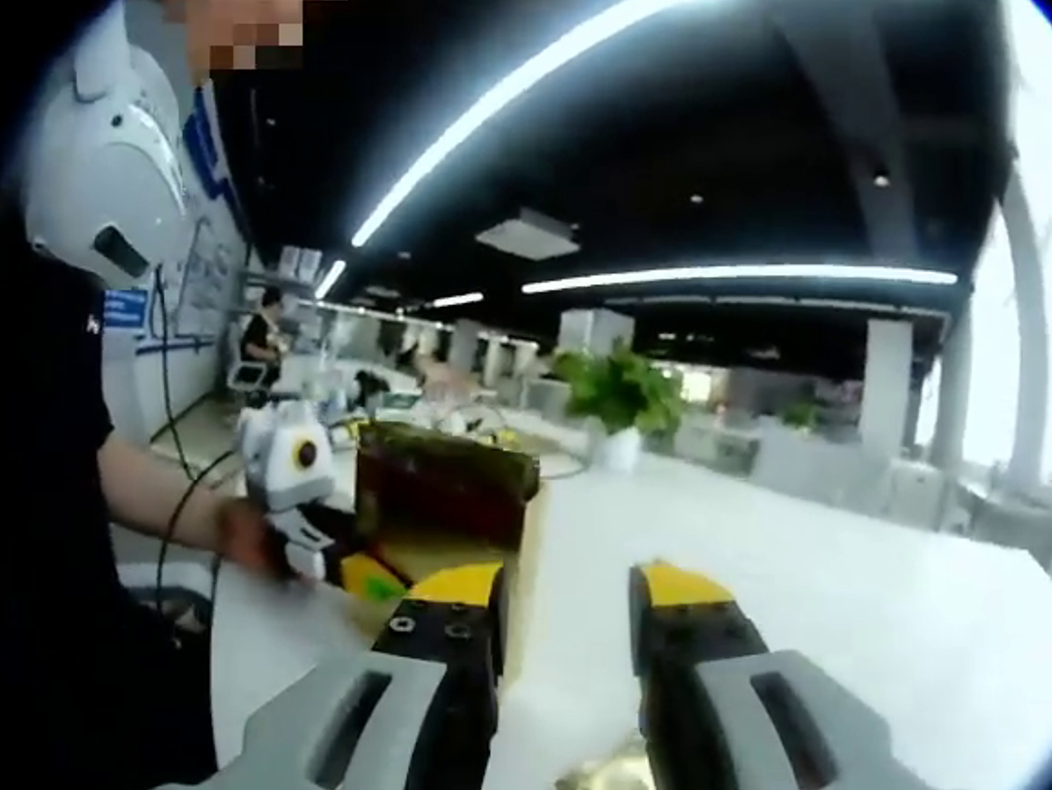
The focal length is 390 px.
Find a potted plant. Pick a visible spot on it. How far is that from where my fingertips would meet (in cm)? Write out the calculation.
Where the fingertips would meet: pixel (594, 550), depth ~ 12.8 cm
Potted plant: pixel (618, 391), depth ~ 96.1 cm
Ahead = object depth - fingertip depth = 96.1 - 12.8 = 83.3 cm
Right of the fingertips ~ 13.0 cm
Down from the fingertips ~ -5.8 cm
Straight-line distance = sqrt(ahead**2 + right**2 + down**2) = sqrt(83.3**2 + 13.0**2 + (-5.8)**2) = 84.5 cm
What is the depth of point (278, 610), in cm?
21.0
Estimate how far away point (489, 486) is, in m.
0.200
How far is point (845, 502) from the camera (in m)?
0.871
